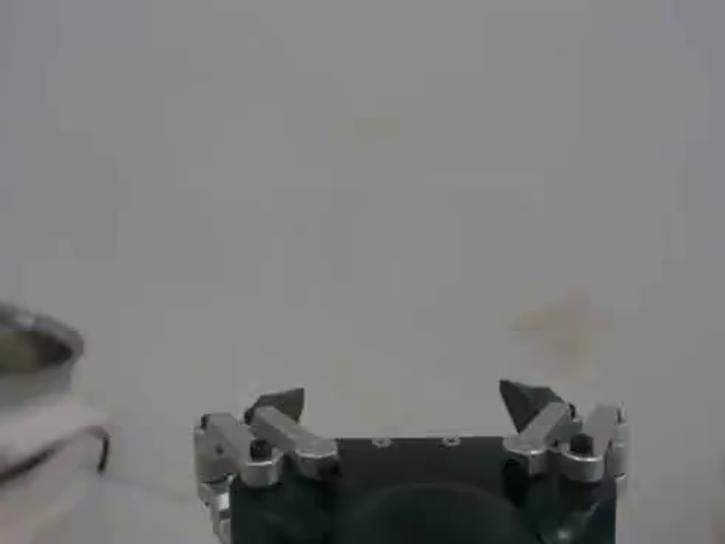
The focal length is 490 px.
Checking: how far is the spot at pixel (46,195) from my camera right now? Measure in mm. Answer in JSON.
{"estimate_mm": 658}
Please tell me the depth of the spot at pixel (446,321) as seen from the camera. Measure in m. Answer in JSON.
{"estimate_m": 0.541}
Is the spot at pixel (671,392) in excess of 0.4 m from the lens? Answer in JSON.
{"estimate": true}
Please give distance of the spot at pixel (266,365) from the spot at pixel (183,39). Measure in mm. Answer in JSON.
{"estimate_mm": 422}
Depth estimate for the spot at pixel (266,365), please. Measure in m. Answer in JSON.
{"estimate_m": 0.586}
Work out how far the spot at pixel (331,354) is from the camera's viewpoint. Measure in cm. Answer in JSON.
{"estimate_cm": 56.9}
